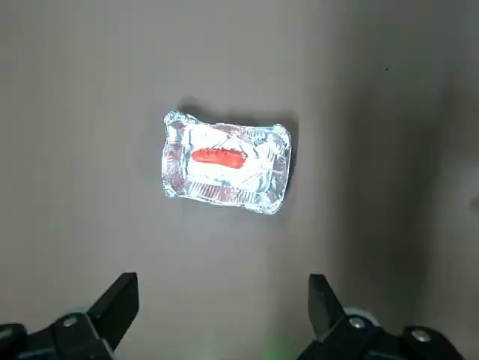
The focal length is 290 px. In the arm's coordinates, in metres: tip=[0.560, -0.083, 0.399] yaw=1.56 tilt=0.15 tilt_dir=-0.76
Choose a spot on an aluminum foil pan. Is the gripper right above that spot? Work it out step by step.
Aluminum foil pan: at (218, 164)
Going straight down, the gripper lands at: (260, 163)
Offset right in the picture ≈ -0.078 m
Offset up in the picture ≈ -0.004 m
Picture right, in the arm's axes = (cos(yaw), sin(yaw)) = (cos(1.56), sin(1.56)) = (0.011, 1.000)
Picture up, in the arm's axes = (-sin(yaw), cos(yaw)) = (-1.000, 0.011)
Move = offset right × picture right + offset up × picture up = -0.078 × (0.011, 1.000) + (-0.004) × (-1.000, 0.011) = (0.003, -0.078) m
Target = tip + move = (0.560, -0.083) + (0.003, -0.078) = (0.563, -0.161) m
Distance to move = √(0.003² + (-0.078)²) = 0.078 m
Lined up (within 0.02 m)? 0.078 ≥ 0.02, so no
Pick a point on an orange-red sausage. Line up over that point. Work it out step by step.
Orange-red sausage: at (233, 159)
Going straight down, the gripper lands at: (260, 163)
Offset right in the picture ≈ -0.049 m
Offset up in the picture ≈ 0.006 m
Picture right, in the arm's axes = (cos(yaw), sin(yaw)) = (cos(1.56), sin(1.56)) = (0.011, 1.000)
Picture up, in the arm's axes = (-sin(yaw), cos(yaw)) = (-1.000, 0.011)
Move = offset right × picture right + offset up × picture up = -0.049 × (0.011, 1.000) + 0.006 × (-1.000, 0.011) = (-0.007, -0.049) m
Target = tip + move = (0.560, -0.083) + (-0.007, -0.049) = (0.553, -0.132) m
Distance to move = √((-0.007)² + (-0.049)²) = 0.049 m
Already lined up (within 0.02 m)? 0.049 ≥ 0.02, so no
